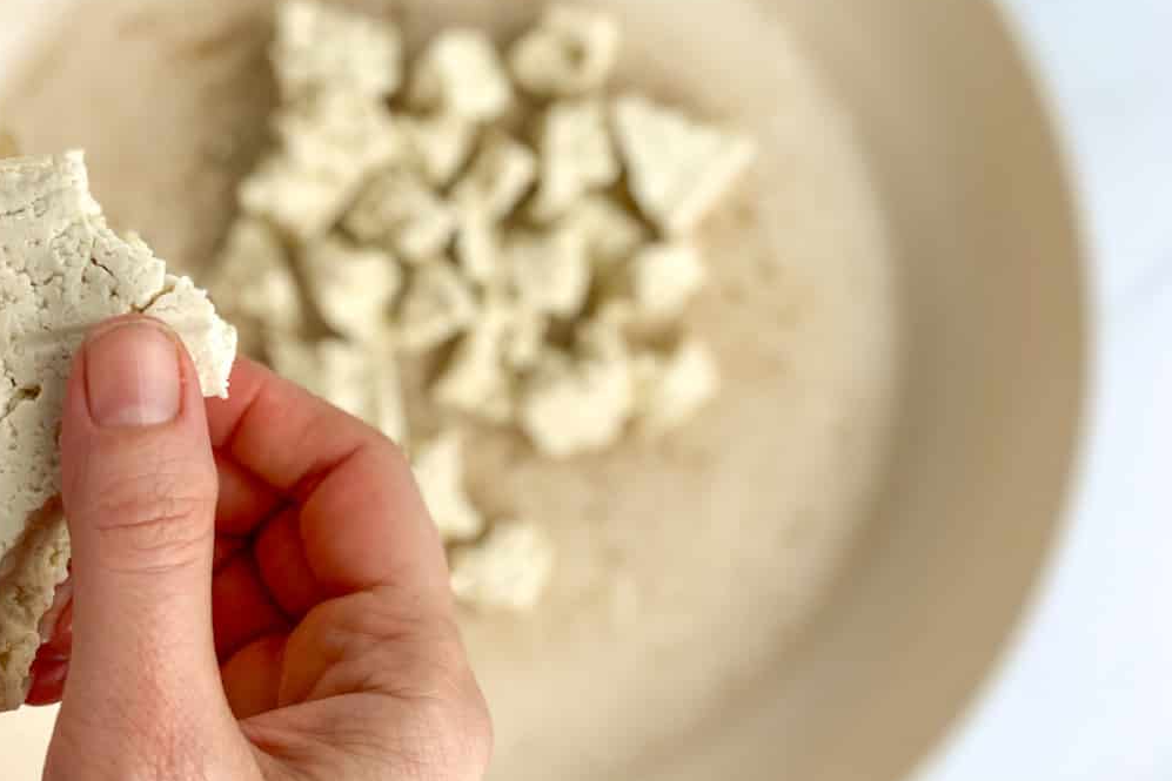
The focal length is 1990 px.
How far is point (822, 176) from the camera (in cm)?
41.5
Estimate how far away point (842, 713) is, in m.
0.408
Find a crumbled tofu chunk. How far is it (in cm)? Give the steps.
Location: (677, 162)
Edges: (614, 109), (723, 199)
Span in pixels = √((723 - 614)² + (199 - 109)²) = 141 px
Physical span ≈ 2.8 cm
Depth = focal length · physical span / span in pixels = 1990 · 2.8 / 141 = 39.5 cm
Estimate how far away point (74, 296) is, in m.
0.266
